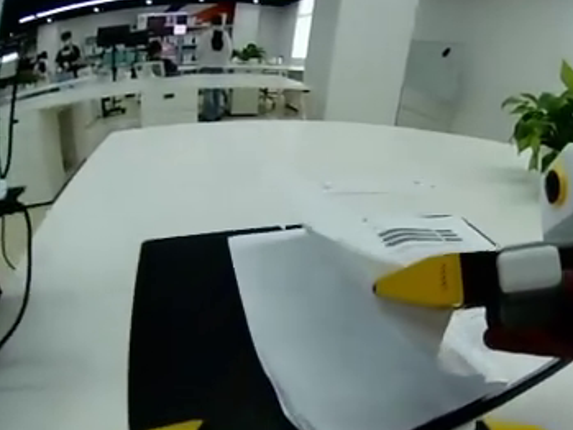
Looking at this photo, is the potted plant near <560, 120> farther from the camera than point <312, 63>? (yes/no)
No.
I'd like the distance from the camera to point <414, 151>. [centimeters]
91.8 cm.
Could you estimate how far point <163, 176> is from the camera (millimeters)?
621 mm.
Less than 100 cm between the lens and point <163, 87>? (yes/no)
No.
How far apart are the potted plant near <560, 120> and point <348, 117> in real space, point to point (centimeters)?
231.9 cm.
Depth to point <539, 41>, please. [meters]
1.991 m.
